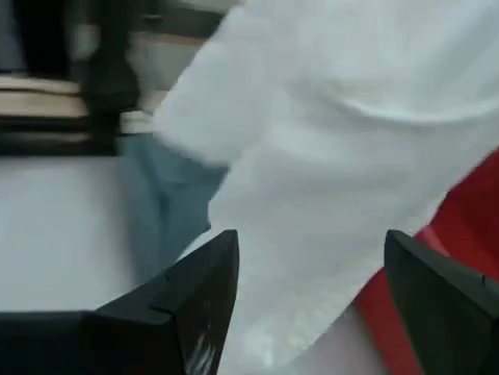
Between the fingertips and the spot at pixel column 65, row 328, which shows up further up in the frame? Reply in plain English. In the frame, the fingertips appear further up.
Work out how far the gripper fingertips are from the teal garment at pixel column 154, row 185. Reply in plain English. 41.1 cm from the fingertips.
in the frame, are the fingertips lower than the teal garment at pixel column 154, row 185 Yes.
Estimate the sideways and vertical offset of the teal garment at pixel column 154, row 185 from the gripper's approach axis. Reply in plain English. You'd move 19.1 cm to the left and 10.7 cm down.
